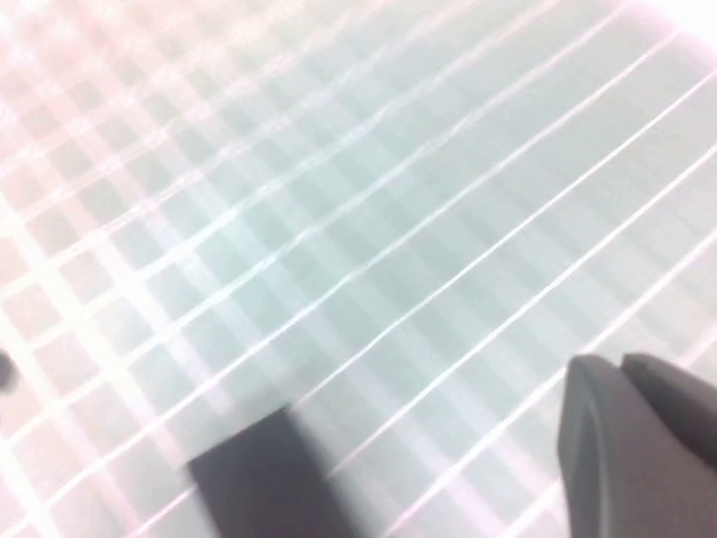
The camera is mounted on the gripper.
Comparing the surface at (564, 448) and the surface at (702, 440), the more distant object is the surface at (564, 448).
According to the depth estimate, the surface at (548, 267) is 20.5 in from the camera.
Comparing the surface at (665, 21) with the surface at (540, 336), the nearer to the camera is the surface at (540, 336).
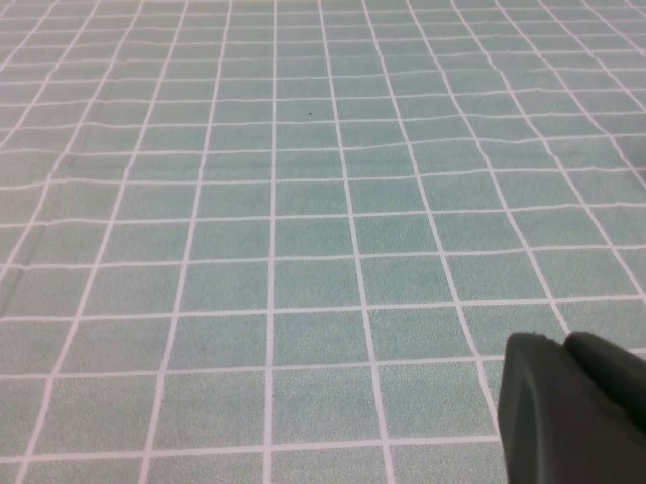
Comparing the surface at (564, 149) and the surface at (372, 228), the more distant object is the surface at (564, 149).
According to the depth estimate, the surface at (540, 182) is 15.3 in from the camera.
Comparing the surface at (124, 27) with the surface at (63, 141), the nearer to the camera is the surface at (63, 141).
